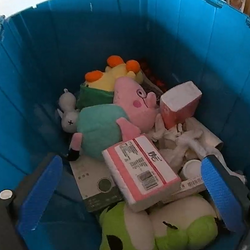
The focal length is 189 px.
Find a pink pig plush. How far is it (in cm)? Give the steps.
Pixel: (131, 98)
Endpoints: (115, 83), (155, 119)
Apparent span = sqrt((155 - 115)^2 + (119 - 83)^2) = 54 px
Actual span: about 11.4 cm
Distance from the camera = focal length * actual span / apparent span = 189 * 11.4 / 54 = 39.9 cm
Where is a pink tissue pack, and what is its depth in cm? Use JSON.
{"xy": [180, 102], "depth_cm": 36.5}
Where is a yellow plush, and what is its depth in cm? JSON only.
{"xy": [115, 74], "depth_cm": 44.3}
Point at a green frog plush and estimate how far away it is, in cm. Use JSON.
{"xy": [161, 233], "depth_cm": 23.6}
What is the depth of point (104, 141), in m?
0.328
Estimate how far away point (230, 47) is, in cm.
28.0
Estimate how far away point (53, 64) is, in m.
0.458
